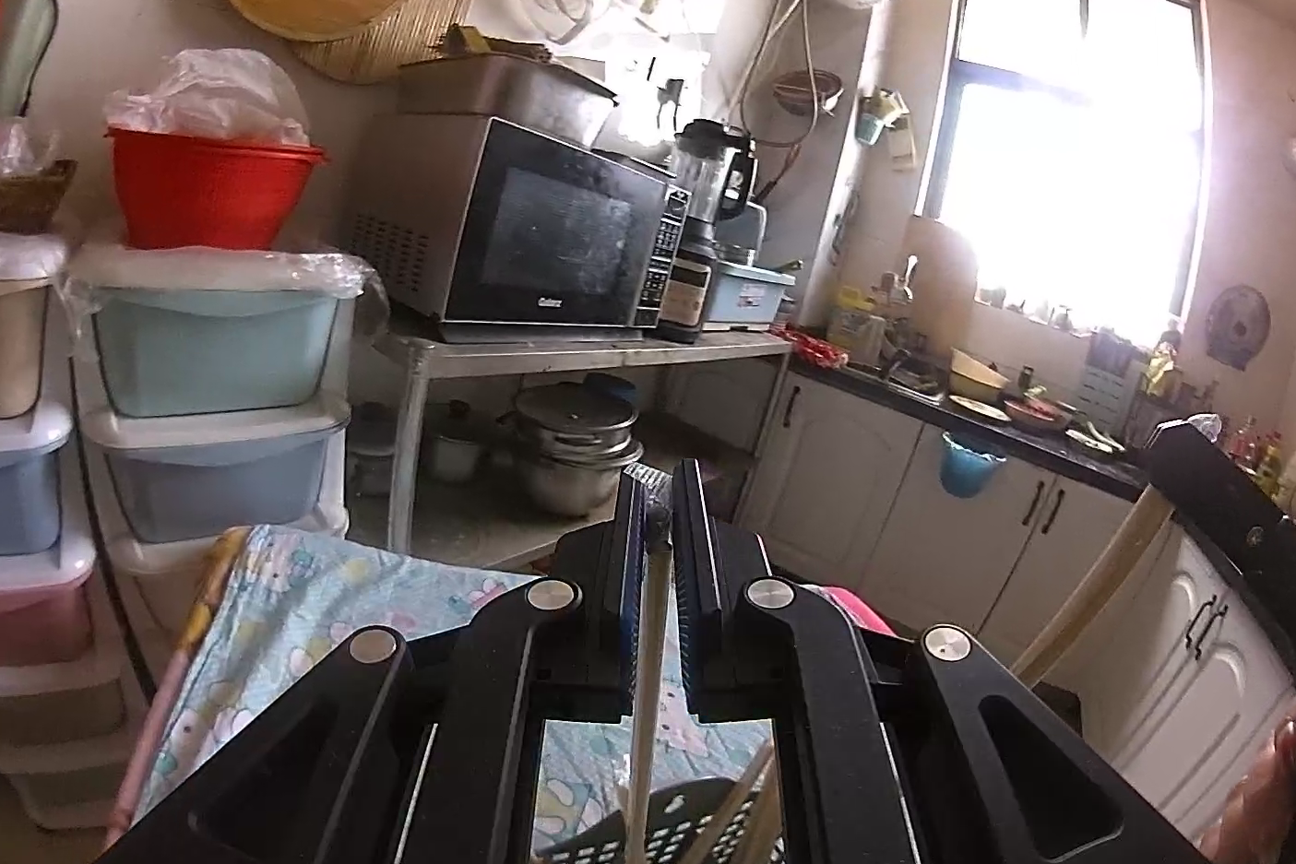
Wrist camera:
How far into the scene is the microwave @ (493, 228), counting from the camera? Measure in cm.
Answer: The camera is 67.7 centimetres from the microwave @ (493, 228).
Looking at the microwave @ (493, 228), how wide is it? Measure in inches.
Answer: Approximately 11.0 inches.
